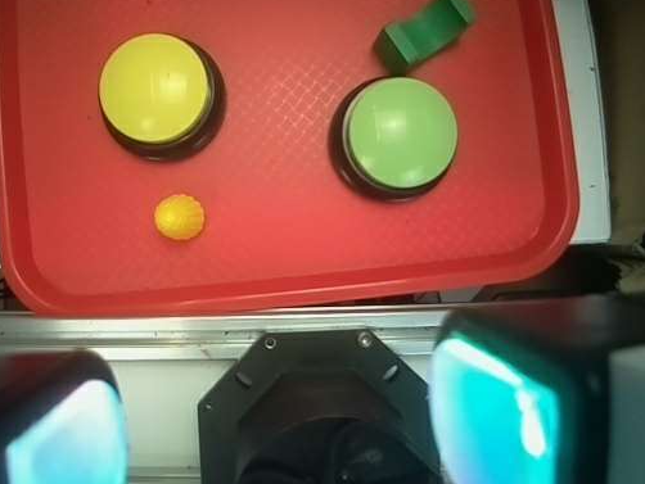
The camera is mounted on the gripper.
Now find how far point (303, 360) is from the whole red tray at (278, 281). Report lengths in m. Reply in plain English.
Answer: distance from the whole red tray at (278, 281) to point (303, 360) is roughly 0.059 m
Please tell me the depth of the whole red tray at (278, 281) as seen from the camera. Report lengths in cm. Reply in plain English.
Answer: The estimated depth of the whole red tray at (278, 281) from the camera is 29.9 cm.
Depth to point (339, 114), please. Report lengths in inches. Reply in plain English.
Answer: The camera is separated from point (339, 114) by 11.2 in.
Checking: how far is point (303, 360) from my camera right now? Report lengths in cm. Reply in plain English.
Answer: Point (303, 360) is at a depth of 26.8 cm.
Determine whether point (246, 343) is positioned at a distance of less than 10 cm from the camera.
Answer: No
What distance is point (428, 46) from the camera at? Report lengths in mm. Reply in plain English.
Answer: From the viewpoint of this photo, point (428, 46) is 287 mm away.
